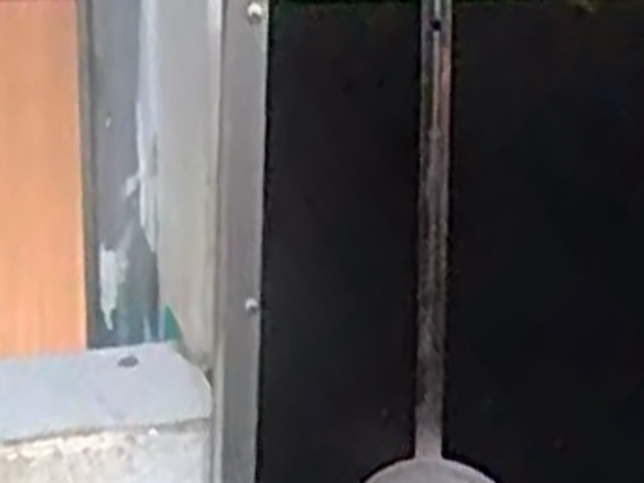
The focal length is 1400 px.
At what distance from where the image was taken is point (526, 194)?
0.74 metres

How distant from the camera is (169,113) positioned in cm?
89.8

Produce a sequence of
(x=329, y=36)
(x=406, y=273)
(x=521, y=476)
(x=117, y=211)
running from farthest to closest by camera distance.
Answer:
(x=117, y=211) > (x=521, y=476) > (x=406, y=273) > (x=329, y=36)

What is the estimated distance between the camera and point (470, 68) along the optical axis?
0.69m

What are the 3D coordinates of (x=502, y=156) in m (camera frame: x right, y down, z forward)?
(0.091, -0.043, 0.722)

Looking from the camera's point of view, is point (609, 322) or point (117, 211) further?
point (117, 211)

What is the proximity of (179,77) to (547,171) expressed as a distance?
263mm

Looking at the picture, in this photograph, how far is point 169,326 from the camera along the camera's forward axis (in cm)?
93.6

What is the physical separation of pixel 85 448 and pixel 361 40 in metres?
0.29

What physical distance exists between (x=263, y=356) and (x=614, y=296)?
0.668ft

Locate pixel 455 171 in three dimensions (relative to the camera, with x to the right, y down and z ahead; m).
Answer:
(0.067, -0.035, 0.710)

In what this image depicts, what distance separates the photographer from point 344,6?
0.66m

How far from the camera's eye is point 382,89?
0.68 metres

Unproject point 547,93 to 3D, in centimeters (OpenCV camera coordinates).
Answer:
(11.3, -7.5, 71.9)

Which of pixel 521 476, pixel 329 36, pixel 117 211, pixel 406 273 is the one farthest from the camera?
pixel 117 211

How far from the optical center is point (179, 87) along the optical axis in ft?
2.92

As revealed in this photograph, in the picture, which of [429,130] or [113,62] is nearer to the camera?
[429,130]

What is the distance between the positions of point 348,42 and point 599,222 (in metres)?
0.19

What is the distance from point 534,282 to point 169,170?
0.28m

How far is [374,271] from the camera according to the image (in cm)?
73.1

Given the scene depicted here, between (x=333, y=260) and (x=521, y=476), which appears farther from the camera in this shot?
(x=521, y=476)

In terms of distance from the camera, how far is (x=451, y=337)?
2.483ft

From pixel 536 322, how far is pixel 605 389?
0.07 metres
